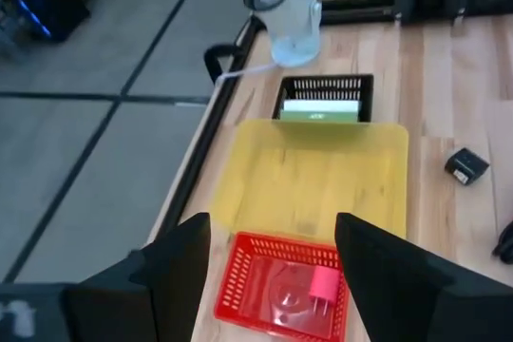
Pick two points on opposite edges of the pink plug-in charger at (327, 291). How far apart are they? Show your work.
Physical size ≈ 3.3 cm
Edge pixels: (310, 288), (337, 294)
Apparent size = √((337 − 310)² + (294 − 288)²) = 28 px
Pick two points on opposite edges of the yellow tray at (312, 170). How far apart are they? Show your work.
Physical size ≈ 26.4 cm
Edge pixels: (221, 179), (405, 185)
Apparent size = √((405 − 221)² + (185 − 179)²) = 184 px
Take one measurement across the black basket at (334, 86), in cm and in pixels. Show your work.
Physical size ≈ 15.7 cm
Edge pixels: (278, 94), (371, 98)
Apparent size = √((371 − 278)² + (98 − 94)²) = 93 px
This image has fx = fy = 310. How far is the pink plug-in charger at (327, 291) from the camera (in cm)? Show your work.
Depth = focal length × physical size / apparent size = 310 × 3.3 / 28 = 36.5 cm
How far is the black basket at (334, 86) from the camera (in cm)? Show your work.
Depth = focal length × physical size / apparent size = 310 × 15.7 / 93 = 52.3 cm
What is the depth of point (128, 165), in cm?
175.3
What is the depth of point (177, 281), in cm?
7.3
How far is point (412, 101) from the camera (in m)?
0.530
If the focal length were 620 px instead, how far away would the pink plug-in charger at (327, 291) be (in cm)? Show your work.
Depth = focal length × physical size / apparent size = 620 × 3.3 / 28 = 73.1 cm
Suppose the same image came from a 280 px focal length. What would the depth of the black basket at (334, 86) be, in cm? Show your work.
Depth = focal length × physical size / apparent size = 280 × 15.7 / 93 = 47.3 cm
